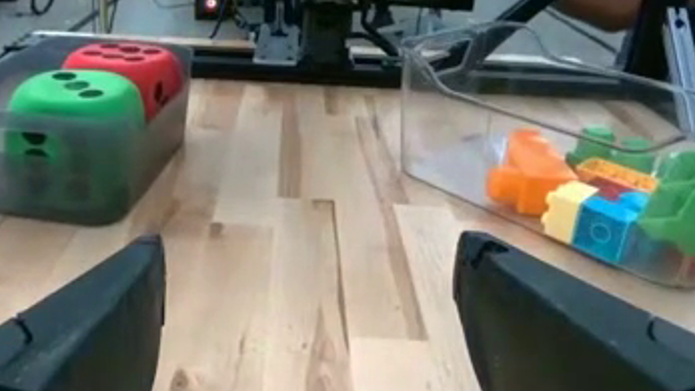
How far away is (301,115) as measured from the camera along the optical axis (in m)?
0.649

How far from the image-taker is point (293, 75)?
73.9 cm

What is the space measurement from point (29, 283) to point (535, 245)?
33.2 centimetres

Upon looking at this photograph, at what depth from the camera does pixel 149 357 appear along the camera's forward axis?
3.66 inches

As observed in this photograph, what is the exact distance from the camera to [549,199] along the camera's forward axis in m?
0.470

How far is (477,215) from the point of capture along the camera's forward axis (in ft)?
1.638

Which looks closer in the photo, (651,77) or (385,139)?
(385,139)

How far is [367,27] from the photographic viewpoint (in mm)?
758

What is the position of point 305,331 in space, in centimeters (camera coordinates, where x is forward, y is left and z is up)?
(35.8, 2.4, -7.3)

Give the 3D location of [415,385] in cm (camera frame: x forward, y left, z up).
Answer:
(33.3, -3.2, -9.3)

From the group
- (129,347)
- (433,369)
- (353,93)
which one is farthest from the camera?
(353,93)

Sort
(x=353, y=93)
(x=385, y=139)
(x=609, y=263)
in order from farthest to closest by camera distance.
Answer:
(x=353, y=93) → (x=385, y=139) → (x=609, y=263)

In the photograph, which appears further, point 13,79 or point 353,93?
point 353,93

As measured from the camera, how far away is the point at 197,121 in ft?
2.013

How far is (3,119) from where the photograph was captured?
1.276ft

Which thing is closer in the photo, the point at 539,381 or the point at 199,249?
the point at 539,381

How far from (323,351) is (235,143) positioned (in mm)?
275

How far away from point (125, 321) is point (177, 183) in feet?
1.412

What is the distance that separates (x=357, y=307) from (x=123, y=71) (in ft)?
0.819

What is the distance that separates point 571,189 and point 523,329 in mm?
399

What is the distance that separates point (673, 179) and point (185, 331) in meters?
0.315

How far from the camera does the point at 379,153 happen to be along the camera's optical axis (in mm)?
585

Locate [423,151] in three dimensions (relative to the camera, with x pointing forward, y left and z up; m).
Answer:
(0.538, -0.060, 0.036)
